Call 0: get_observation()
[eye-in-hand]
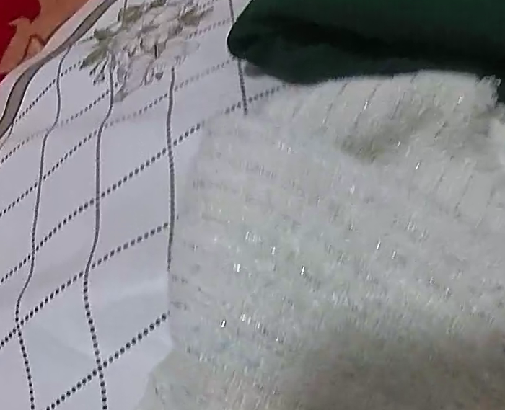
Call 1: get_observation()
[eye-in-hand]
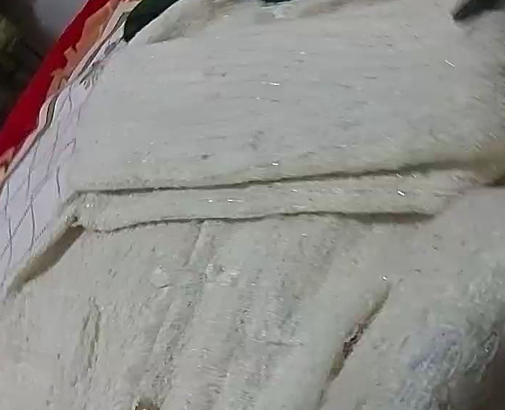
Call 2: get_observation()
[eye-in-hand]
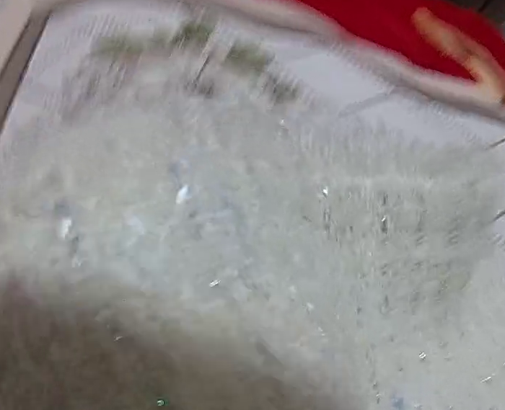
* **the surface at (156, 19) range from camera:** 0.322 meters.
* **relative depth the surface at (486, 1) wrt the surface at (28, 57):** 1.335 meters.
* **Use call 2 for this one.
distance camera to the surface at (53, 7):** 0.306 meters.
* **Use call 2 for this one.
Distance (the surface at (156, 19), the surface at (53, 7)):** 0.086 meters.
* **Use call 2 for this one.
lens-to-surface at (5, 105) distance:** 0.237 meters.
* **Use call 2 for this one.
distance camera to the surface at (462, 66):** 0.472 meters.
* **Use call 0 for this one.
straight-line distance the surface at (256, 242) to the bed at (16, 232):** 0.200 meters.
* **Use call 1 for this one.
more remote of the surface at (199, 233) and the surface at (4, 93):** The surface at (4, 93).
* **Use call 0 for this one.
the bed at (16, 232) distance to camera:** 0.306 meters.
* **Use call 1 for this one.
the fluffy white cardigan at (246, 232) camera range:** 0.259 meters.
